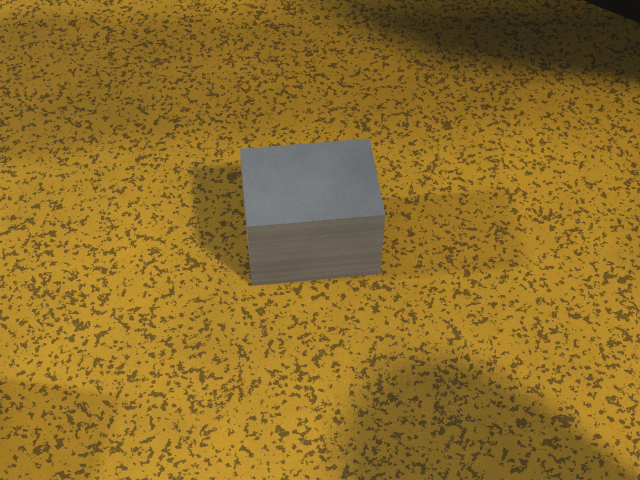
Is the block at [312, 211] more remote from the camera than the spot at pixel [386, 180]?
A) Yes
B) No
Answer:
B)
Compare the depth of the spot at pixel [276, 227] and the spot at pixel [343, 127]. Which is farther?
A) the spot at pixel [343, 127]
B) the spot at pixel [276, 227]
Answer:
A)
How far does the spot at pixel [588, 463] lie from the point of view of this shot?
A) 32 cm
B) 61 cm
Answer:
A)
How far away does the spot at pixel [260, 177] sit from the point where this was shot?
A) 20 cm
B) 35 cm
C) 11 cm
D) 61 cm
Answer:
B)
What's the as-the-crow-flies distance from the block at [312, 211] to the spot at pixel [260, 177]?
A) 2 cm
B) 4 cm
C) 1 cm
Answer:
A)
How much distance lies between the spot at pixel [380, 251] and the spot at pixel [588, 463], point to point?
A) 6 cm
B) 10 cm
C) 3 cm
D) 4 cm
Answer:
B)
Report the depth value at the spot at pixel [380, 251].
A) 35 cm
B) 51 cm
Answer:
A)
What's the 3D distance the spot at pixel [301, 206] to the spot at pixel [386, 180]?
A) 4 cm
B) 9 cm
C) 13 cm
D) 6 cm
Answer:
D)
